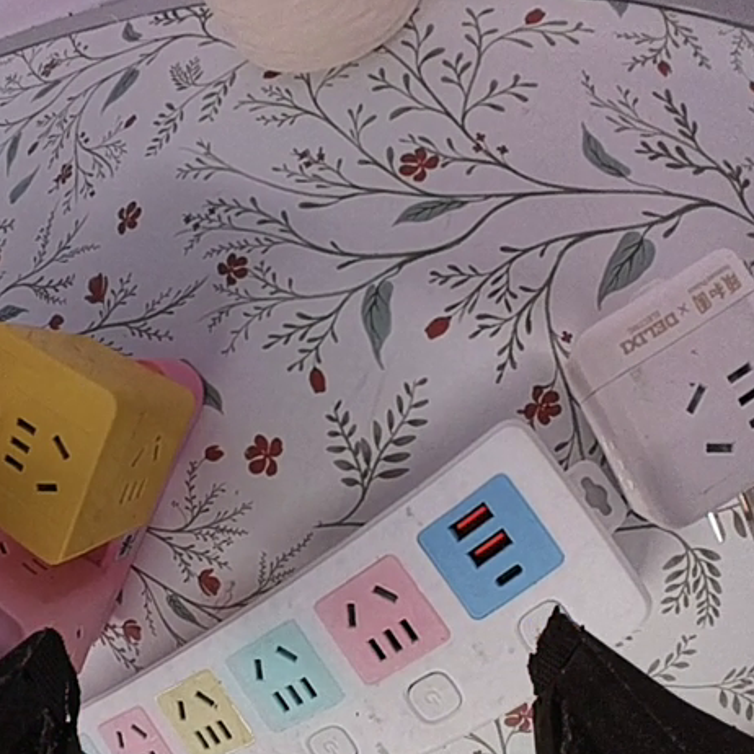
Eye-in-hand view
<question>Measuring how far the white power strip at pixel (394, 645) is from the white adapter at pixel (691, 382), with the tape's end hooked on the white power strip, which way does the tape run across the photo: left or right?</question>
<answer>right</answer>
<question>If only the left half of the picture were blacked out, would the white adapter be mostly blacked out too?</question>
<answer>no</answer>
